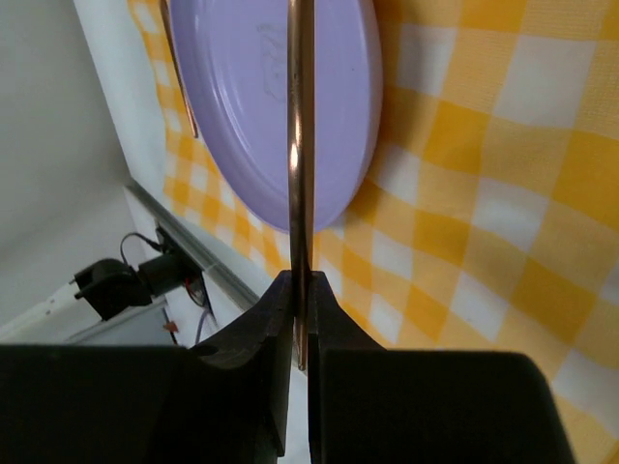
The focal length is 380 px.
The surface at (455, 270) appears at a camera distance of 18 centimeters.
The surface at (239, 306) appears at a camera distance of 48 centimeters.
The surface at (580, 316) appears at a camera distance of 13 centimeters.
The surface at (525, 133) appears at a camera distance of 13 centimeters.
The surface at (566, 83) appears at a camera distance of 11 centimeters.
